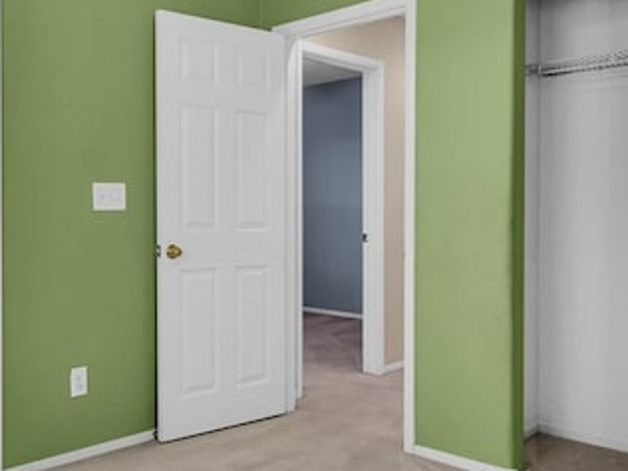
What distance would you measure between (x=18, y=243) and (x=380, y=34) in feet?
9.96

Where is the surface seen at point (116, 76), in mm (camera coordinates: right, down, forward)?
(-906, -725, 3255)

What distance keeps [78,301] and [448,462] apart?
5.80ft

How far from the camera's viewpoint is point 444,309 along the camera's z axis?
324cm

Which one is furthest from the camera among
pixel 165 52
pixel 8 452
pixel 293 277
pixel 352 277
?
pixel 352 277

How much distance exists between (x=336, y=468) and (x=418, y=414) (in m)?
0.47

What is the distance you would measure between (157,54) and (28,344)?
1.45 metres

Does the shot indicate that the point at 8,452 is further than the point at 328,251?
No

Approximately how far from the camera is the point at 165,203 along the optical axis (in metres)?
3.38

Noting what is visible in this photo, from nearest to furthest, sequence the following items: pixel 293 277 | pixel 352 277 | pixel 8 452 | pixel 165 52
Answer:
pixel 8 452
pixel 165 52
pixel 293 277
pixel 352 277

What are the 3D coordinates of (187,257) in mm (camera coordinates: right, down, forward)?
(-614, 107, 3462)

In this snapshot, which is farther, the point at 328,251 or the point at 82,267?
the point at 328,251

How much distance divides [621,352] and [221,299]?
1.87m

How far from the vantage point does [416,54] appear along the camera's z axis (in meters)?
3.31

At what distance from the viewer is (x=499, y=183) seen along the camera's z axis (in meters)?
3.06

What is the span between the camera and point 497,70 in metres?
3.06

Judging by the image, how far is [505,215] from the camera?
9.97ft

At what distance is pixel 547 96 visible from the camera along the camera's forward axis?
3.57 meters

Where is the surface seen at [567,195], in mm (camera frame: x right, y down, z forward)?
(1183, -185, 3555)

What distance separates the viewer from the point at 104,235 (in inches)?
126

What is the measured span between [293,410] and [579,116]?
2.08 meters

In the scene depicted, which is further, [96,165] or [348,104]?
[348,104]

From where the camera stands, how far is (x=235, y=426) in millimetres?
3646
